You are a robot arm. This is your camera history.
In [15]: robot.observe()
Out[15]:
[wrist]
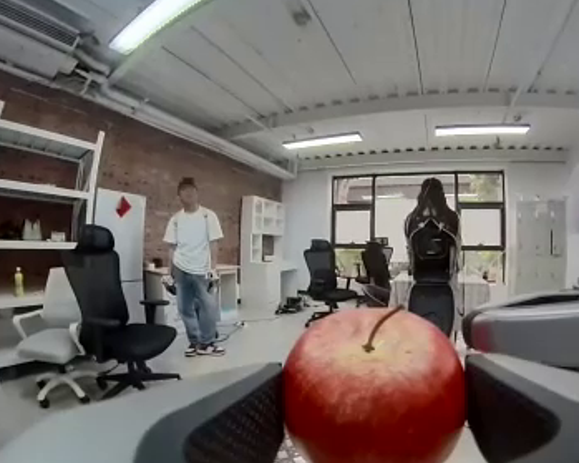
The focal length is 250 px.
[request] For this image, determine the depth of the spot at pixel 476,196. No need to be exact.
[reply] approximately 3.4 metres
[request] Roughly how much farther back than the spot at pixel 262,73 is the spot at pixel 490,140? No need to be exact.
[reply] approximately 0.5 metres
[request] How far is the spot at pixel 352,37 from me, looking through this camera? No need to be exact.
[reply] approximately 1.8 metres
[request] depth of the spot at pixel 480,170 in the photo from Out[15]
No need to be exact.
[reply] approximately 3.4 metres
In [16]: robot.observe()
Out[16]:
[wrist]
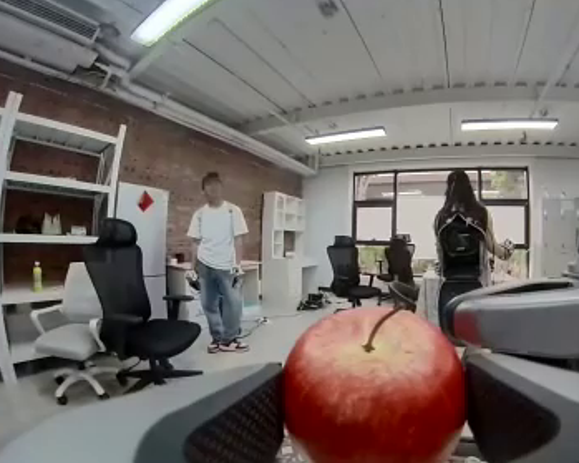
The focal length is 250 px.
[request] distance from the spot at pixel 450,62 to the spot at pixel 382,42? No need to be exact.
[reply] approximately 0.7 metres
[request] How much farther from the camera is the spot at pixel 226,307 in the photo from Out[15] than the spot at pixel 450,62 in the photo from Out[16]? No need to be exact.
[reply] 1.6 metres
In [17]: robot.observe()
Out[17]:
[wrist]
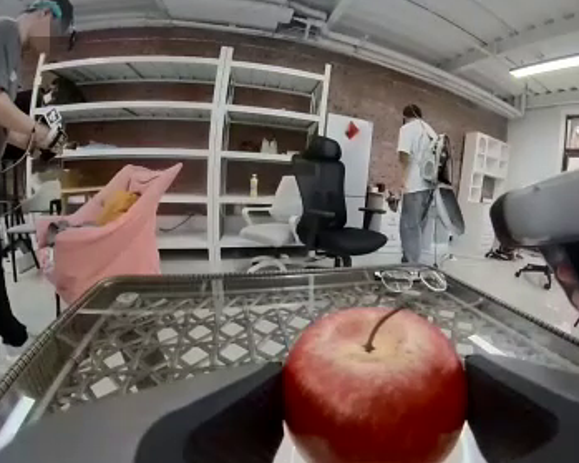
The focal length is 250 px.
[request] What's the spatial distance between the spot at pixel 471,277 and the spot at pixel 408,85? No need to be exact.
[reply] approximately 2.7 metres
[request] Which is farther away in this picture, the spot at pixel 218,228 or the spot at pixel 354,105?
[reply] the spot at pixel 354,105
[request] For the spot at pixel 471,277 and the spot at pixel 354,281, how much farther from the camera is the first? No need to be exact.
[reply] approximately 1.4 metres
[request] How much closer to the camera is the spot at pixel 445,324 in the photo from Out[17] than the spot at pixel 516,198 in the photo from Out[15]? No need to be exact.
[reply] 2.6 metres
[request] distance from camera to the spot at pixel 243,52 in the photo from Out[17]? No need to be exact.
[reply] approximately 2.5 metres
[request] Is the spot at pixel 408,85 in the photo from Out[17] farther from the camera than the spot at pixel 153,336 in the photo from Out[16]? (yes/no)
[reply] yes
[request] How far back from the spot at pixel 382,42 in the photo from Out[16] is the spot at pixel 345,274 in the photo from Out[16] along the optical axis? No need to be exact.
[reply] approximately 1.3 metres
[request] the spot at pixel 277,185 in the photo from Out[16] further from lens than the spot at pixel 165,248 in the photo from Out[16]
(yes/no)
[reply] yes
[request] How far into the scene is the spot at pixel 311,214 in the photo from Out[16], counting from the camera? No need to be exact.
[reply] approximately 4.9 metres
